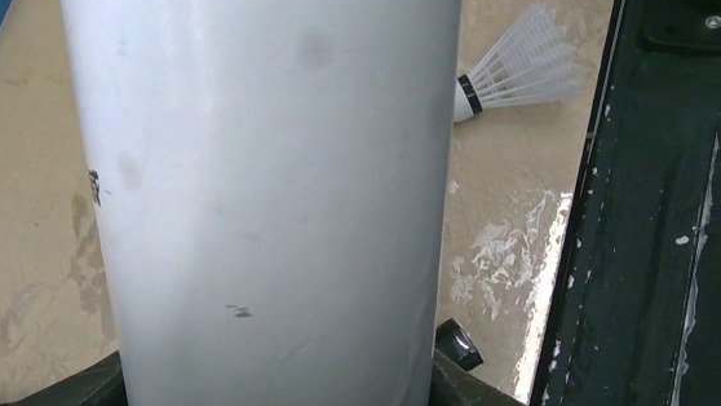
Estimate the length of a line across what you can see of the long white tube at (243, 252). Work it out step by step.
Real size: about 5.4 cm
Endpoints: (104, 252), (438, 252)
Apparent size = 438 - 104 = 334 px
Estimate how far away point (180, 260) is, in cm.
7.0
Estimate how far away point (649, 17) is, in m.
0.319
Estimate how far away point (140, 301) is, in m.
0.077
